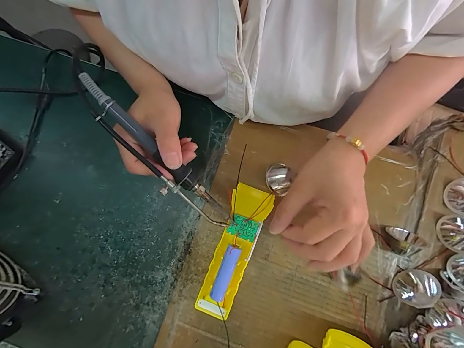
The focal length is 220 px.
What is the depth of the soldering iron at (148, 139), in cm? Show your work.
Opposite edges: (88, 91), (229, 224)
Actual size across the line of sight ≈ 19.4 cm
Size in the image = sqrt((229 - 88)^2 + (224 - 91)^2) = 194 px
Distance from the camera = focal length * actual size / size in the image = 220 * 19.4 / 194 = 22.0 cm
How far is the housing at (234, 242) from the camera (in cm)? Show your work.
Opposite edges: (256, 189), (207, 314)
Actual size across the line of sight ≈ 16.6 cm
Size in the image = sqrt((256 - 207)^2 + (314 - 189)^2) = 134 px
Distance from the camera = focal length * actual size / size in the image = 220 * 16.6 / 134 = 27.3 cm
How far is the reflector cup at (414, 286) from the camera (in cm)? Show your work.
Opposite edges: (391, 287), (441, 287)
Actual size across the line of sight ≈ 5.7 cm
Size in the image = 441 - 391 = 50 px
Distance from the camera = focal length * actual size / size in the image = 220 * 5.7 / 50 = 25.1 cm
